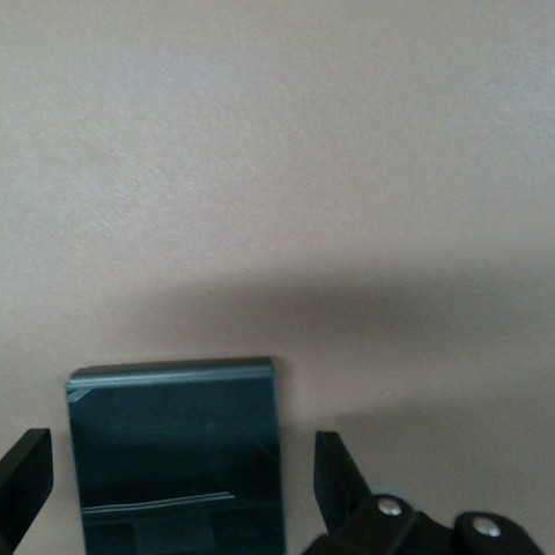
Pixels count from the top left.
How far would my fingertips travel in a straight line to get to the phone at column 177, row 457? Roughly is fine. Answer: 0.01 m
